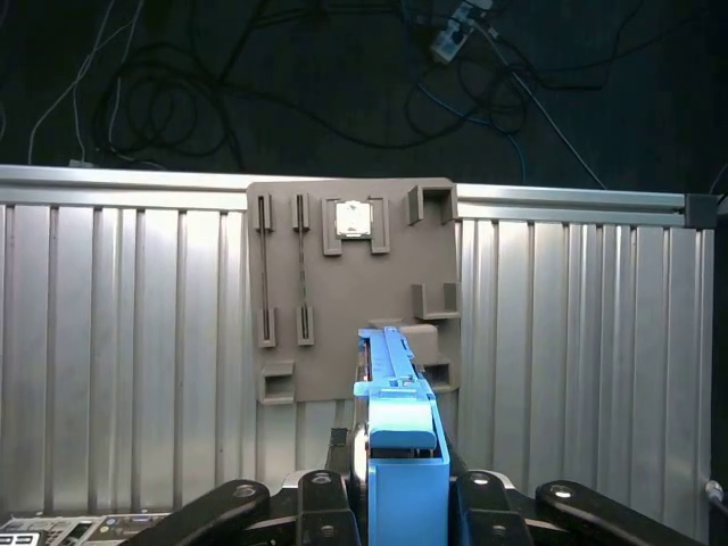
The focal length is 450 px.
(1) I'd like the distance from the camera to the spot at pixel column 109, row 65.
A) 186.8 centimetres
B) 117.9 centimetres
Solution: B)
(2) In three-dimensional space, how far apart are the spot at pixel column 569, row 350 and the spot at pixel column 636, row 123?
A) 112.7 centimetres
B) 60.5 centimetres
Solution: A)
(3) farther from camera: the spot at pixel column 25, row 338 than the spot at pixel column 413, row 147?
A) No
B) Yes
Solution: A)
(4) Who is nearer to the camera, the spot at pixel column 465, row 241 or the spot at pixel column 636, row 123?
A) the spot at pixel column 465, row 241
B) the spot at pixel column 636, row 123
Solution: A)
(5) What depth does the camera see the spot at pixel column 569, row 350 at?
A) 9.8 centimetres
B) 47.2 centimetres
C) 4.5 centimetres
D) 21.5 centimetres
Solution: B)
